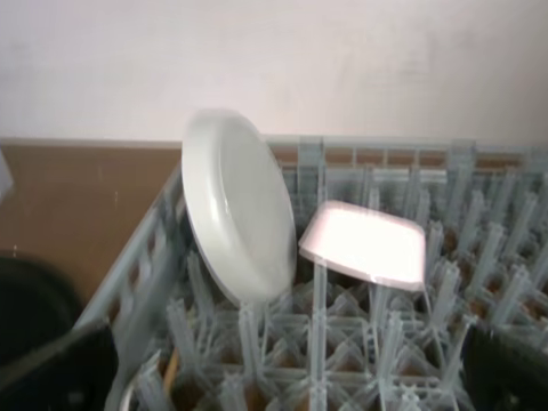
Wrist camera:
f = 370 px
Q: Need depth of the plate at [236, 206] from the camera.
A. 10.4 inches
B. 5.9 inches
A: A.
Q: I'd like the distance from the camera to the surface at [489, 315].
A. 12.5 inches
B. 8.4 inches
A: A.
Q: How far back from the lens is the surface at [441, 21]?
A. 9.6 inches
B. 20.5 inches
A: B.
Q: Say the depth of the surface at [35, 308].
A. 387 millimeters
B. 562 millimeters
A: A.
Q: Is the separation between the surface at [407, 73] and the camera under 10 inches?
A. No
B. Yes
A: A.
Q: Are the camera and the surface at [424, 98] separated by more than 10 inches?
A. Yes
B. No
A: A.
